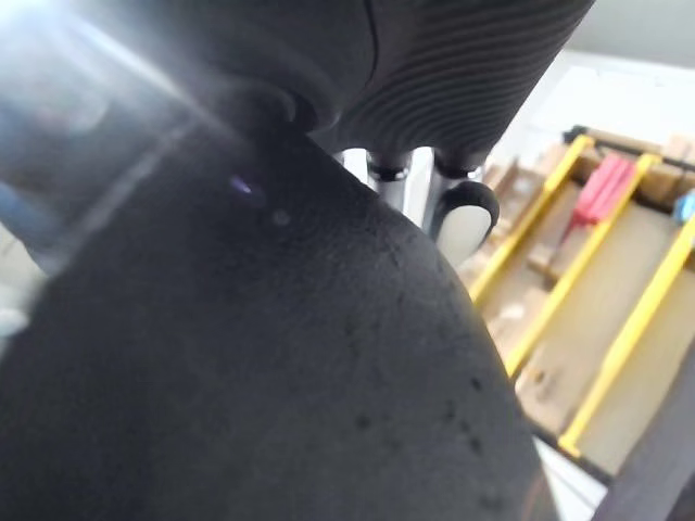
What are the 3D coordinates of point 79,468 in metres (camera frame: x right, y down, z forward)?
(-0.049, 0.037, 0.062)

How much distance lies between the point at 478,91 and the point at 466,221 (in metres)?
0.058

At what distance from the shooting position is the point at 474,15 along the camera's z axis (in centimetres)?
7.8

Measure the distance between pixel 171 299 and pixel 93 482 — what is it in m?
0.043

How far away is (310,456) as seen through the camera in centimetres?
6.6

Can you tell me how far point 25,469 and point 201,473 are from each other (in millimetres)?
33

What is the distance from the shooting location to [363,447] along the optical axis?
68 mm

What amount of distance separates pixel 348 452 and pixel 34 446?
0.061m

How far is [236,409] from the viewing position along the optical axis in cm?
6.7

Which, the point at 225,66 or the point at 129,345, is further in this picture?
the point at 129,345

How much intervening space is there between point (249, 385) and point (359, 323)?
30mm

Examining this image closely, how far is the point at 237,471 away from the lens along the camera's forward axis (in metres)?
0.064

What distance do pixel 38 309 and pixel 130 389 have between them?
2.5cm

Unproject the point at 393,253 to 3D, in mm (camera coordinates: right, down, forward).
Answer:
(10, -4, 62)

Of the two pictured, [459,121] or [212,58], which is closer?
[212,58]

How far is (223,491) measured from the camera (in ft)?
0.206

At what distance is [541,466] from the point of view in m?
0.068

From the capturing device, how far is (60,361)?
0.222 feet

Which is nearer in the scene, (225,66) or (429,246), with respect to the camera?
(225,66)

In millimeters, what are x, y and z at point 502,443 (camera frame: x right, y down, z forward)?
(36, 37, 72)

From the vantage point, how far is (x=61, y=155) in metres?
0.045
